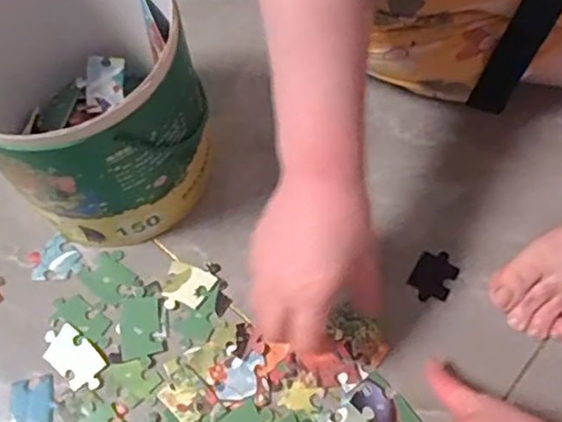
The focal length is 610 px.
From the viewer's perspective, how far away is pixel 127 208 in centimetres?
48.1

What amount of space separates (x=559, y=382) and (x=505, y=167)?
0.618 feet

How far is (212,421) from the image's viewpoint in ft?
1.546

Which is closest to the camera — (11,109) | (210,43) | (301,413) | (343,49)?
(343,49)

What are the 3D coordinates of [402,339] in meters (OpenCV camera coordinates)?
(0.098, 0.104, 0.501)

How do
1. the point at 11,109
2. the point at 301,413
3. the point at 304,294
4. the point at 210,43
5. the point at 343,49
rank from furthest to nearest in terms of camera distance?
1. the point at 210,43
2. the point at 11,109
3. the point at 301,413
4. the point at 304,294
5. the point at 343,49

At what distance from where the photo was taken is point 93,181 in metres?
0.425

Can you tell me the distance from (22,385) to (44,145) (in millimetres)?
225

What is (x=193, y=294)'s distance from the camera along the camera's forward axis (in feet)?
1.694

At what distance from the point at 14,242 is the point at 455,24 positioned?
425 millimetres

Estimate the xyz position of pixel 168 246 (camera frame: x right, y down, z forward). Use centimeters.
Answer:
(-10.0, 3.1, 53.6)

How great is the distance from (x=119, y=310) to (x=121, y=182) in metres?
0.129

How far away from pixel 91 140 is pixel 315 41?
0.157 metres

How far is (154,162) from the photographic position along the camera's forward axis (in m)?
0.448

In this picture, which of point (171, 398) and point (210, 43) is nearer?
point (171, 398)

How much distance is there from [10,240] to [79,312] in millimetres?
101

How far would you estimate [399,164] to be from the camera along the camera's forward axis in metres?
0.563

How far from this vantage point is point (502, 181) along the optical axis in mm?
553

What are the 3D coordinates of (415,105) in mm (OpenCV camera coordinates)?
(129, -101, 584)

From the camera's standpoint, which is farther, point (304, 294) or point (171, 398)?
point (171, 398)

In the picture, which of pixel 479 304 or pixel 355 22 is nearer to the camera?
pixel 355 22

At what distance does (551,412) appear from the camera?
1.561 ft

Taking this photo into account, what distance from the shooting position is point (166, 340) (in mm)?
502
